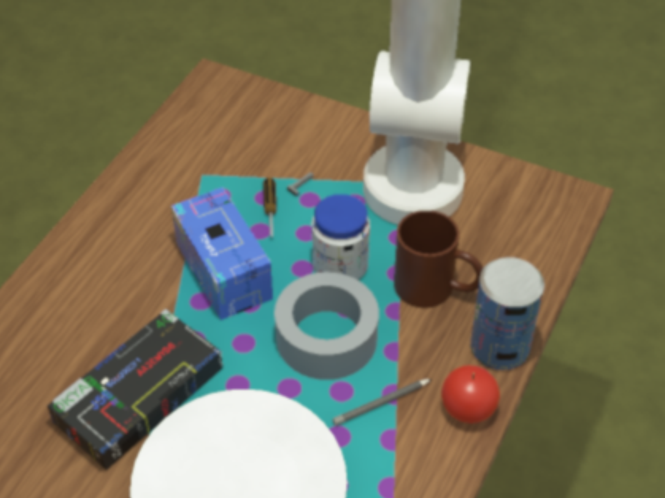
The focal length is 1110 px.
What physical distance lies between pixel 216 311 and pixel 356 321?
6.38 inches

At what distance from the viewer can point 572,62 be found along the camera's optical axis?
275.4cm

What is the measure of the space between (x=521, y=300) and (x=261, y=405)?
29.6cm

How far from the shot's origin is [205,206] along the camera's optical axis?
4.262 feet

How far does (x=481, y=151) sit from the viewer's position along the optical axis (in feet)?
4.785

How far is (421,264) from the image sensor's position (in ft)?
4.031

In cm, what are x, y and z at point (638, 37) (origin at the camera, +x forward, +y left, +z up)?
(281.8, -77.3, 53.5)

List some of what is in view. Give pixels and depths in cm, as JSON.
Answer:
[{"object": "mug", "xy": [429, 271], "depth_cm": 123.7}, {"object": "pen", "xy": [380, 402], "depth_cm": 119.3}, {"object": "plate", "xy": [238, 486], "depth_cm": 113.1}]

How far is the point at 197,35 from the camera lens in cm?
283.4

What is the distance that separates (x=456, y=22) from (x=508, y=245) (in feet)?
1.002

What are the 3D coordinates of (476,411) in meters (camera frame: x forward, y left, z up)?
(1.150, -0.149, -0.168)

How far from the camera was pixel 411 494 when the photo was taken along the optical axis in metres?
1.131

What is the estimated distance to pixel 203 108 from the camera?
4.975 ft

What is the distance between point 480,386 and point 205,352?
297 millimetres

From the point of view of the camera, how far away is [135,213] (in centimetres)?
138.7
